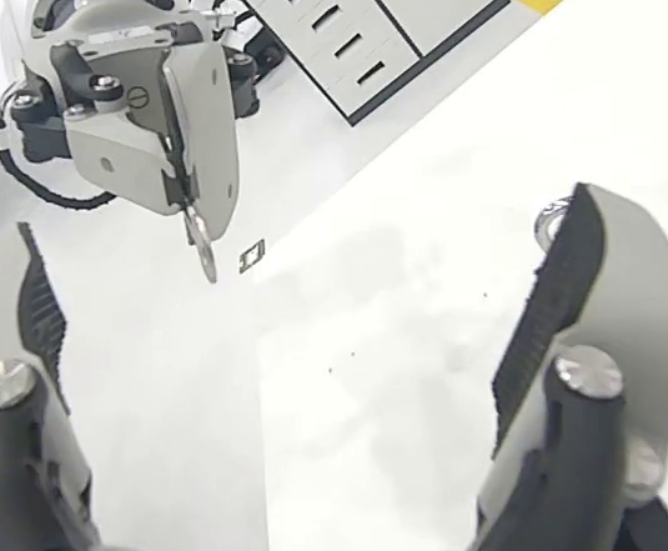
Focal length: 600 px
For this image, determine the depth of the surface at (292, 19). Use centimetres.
about 210.3 cm
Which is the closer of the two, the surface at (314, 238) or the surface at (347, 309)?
the surface at (347, 309)
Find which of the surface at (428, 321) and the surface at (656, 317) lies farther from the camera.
the surface at (428, 321)
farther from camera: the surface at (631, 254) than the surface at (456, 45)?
no
